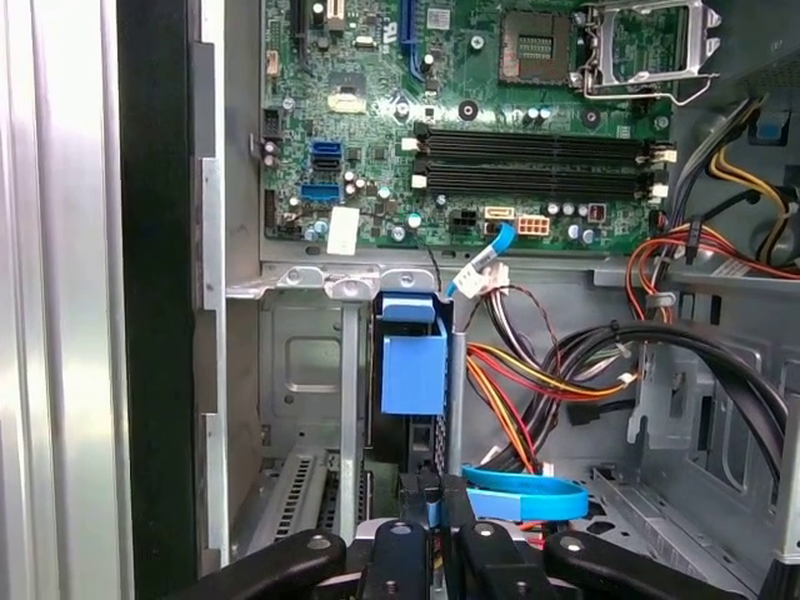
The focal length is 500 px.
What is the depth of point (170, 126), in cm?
13.6
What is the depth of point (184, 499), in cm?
14.7
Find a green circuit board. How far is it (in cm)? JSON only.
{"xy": [338, 84], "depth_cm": 28.5}
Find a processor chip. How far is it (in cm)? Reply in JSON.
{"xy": [538, 38], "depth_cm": 28.9}
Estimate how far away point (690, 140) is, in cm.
31.0
